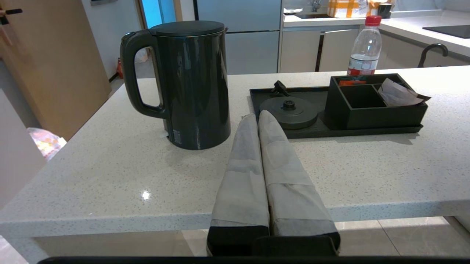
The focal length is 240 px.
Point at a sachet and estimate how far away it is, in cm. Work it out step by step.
Location: (398, 95)
Opposite edges: (397, 106), (406, 88)
Size in pixels = sqrt((406 - 397)^2 + (106 - 88)^2) = 20 px
True size: about 4.2 cm
Depth = focal length * true size / size in pixels = 240 * 4.2 / 20 = 50.4 cm
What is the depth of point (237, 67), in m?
1.975
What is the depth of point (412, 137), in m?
0.511
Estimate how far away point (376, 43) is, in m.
0.559
